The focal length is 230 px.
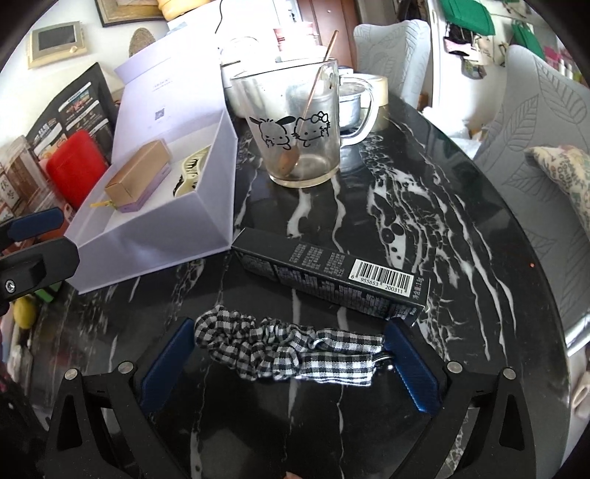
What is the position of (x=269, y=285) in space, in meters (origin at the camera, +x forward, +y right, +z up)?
(0.147, -0.014, -0.022)

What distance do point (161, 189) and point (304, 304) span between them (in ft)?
0.837

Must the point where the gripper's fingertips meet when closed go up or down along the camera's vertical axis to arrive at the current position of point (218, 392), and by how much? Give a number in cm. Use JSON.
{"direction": "down", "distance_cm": 4.5}

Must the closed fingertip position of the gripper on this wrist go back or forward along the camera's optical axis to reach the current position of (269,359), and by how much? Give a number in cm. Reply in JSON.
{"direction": "back", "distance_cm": 3.1}

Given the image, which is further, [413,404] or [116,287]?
[116,287]

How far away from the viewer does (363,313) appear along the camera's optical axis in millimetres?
122

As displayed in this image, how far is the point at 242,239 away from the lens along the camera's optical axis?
0.466 ft

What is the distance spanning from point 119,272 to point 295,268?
174 millimetres

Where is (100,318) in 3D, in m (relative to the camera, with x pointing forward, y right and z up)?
(0.158, -0.186, -0.066)

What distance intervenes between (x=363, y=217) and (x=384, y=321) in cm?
8.2

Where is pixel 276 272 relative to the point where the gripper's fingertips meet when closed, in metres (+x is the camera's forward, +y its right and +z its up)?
(0.005, -0.009, 0.024)

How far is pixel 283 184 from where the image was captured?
8.00 inches

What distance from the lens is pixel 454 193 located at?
6.38 inches

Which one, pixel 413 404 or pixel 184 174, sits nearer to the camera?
pixel 413 404

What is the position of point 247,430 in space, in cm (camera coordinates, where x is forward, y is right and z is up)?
(9.3, -2.3, -9.6)

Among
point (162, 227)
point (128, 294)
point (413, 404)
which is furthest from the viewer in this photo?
point (128, 294)

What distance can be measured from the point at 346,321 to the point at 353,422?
5.8cm

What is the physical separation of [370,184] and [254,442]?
210 millimetres

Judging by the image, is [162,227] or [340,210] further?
[340,210]

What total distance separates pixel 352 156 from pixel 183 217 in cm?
17.8

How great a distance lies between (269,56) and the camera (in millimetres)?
243

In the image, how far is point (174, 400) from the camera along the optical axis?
0.107 meters

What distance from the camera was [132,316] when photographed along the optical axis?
153mm

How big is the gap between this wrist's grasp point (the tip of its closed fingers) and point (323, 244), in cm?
5.5

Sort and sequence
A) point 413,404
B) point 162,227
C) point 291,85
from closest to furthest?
1. point 413,404
2. point 291,85
3. point 162,227

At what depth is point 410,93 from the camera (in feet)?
1.183

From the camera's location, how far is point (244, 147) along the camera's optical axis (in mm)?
288
